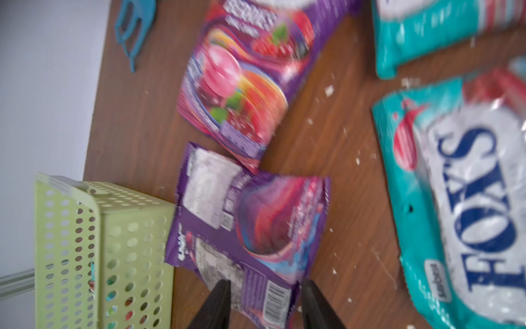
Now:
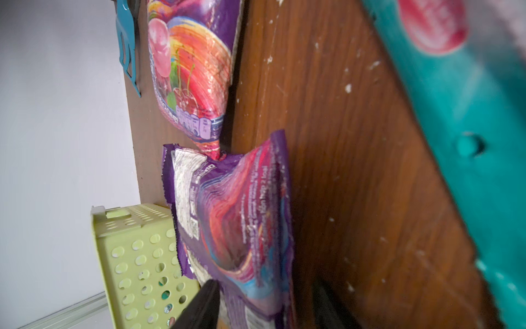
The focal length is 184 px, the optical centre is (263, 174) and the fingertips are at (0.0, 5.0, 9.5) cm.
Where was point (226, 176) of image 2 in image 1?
[262, 187]
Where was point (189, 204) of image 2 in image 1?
[224, 202]
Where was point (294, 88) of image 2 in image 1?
[324, 146]
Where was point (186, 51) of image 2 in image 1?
[258, 94]
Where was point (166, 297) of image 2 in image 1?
[145, 282]
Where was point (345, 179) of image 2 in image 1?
[344, 208]
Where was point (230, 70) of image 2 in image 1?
[282, 118]
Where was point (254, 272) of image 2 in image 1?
[290, 255]
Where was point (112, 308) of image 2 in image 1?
[99, 286]
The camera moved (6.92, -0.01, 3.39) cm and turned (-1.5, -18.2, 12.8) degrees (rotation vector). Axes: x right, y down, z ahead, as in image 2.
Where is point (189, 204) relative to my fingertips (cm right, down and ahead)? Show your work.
In image 1: (224, 202)
Lens distortion: small
Corrected for the turn = (224, 202) rotated by (1.5, 18.2, -12.8) degrees = (289, 198)
Shift in x = 289 − 189 = 100 px
Pixels from centre = 289 − 263 = 26 px
Depth = (focal length × move right − pixels from centre × move ahead) / shift = (184 × 6.92 − 26 × 3.39) / 100 = (1273.28 − 88.14) / 100 = 1185.14 / 100 = 11.9 cm
Right of the camera = (x − centre x) × depth / focal length = (189 − 263) × 11.9 / 184 = -4.8 cm
Down from the camera = (y − centre y) × depth / focal length = (204 − 174) × 11.9 / 184 = 1.9 cm
From the fingertips = (right, down, depth) − fingertips = (-4.8, 1.9, 11.9) − (0.0, 5.0, 9.5) = (-4.8, -3.1, 2.4) cm
Between the fingers? no
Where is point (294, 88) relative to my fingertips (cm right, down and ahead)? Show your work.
In image 1: (324, 146)
Lens distortion: small
Corrected for the turn = (324, 146) rotated by (1.5, 18.2, -12.8) degrees = (389, 113)
Shift in x = 389 − 294 = 95 px
Pixels from centre = 389 − 263 = 126 px
Depth = (focal length × move right − pixels from centre × move ahead) / shift = (184 × 6.92 − 126 × 3.39) / 95 = (1273.28 − 427.14) / 95 = 846.14 / 95 = 8.9 cm
Right of the camera ≈ 1.5 cm
Down from the camera ≈ -3.9 cm
From the fingertips = (right, down, depth) − fingertips = (1.5, -3.9, 8.9) − (0.0, 5.0, 9.5) = (1.5, -8.9, -0.6) cm
Between the fingers? no
